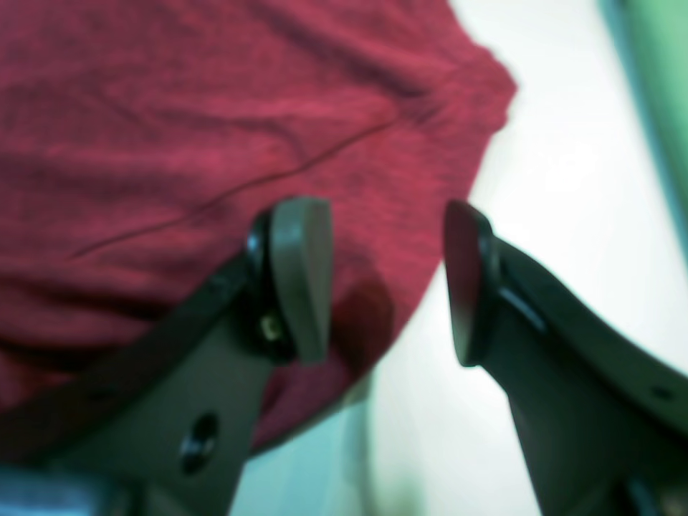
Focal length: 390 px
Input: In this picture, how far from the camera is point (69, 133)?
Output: It's about 0.146 m away.
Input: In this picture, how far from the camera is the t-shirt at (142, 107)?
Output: It's about 0.151 m away.
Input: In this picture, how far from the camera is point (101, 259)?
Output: It's about 0.134 m away.
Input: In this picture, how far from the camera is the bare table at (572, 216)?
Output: It's about 0.158 m away.
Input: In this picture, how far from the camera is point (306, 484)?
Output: It's about 0.123 m away.
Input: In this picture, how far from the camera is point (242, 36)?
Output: It's about 0.163 m away.
